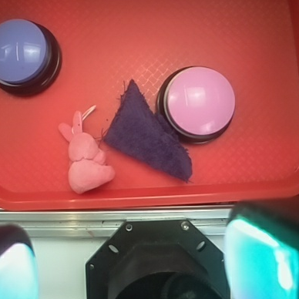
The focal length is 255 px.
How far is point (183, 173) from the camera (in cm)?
27.7
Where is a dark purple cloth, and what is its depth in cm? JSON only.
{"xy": [143, 133], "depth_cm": 27.9}
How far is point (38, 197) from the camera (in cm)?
28.9
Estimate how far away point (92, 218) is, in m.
0.287
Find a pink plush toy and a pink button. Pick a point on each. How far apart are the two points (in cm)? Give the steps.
Pink plush toy: at (85, 159), depth ≈ 27.3 cm
Pink button: at (198, 103), depth ≈ 26.7 cm
Difference across the image ≈ 13.4 cm
Depth difference = 27.3 - 26.7 = 0.6 cm
Straight-line distance = sqrt(difference across the image^2 + depth difference^2) = sqrt(13.4^2 + 0.6^2) = 13.4 cm
